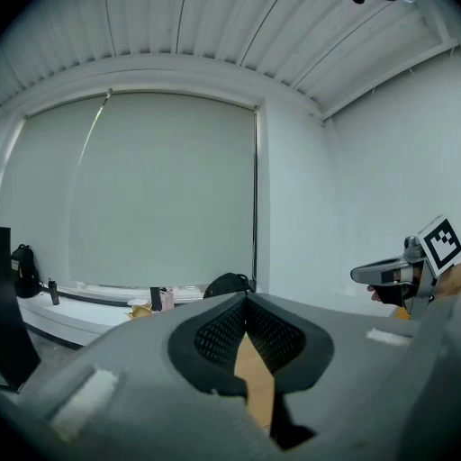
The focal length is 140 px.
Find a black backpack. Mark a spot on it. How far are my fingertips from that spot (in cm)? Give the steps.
Where the fingertips would meet: pixel (252, 291), depth ≈ 11.0 cm
Black backpack: pixel (230, 282), depth ≈ 98.9 cm
Forward = object depth - fingertip depth = 98.9 - 11.0 = 87.9 cm
Right of the fingertips ≈ -10.9 cm
Down from the fingertips ≈ 34.9 cm
Total distance = √(forward² + right² + down²) = √(87.9² + (-10.9)² + 34.9²) = 95.2 cm
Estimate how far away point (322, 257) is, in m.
1.290
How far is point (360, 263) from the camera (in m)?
1.214
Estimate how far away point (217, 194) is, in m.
1.164
